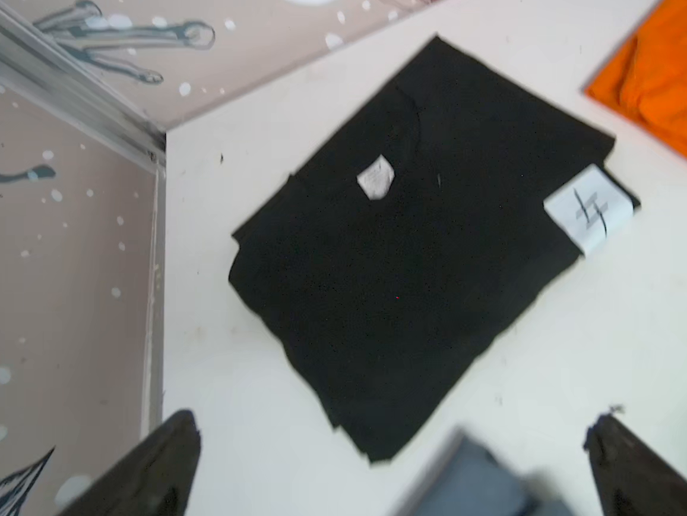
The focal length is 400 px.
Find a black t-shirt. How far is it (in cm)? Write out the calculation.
Location: (386, 287)
Endpoints: (293, 367), (540, 99)
Apparent size = sqrt((540 - 293)^2 + (367 - 99)^2) = 364 px
Real size ≈ 28.9 cm
Depth = focal length * real size / apparent size = 400 * 28.9 / 364 = 31.8 cm
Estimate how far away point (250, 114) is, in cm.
45.2
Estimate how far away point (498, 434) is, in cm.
26.3
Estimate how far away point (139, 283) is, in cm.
44.8
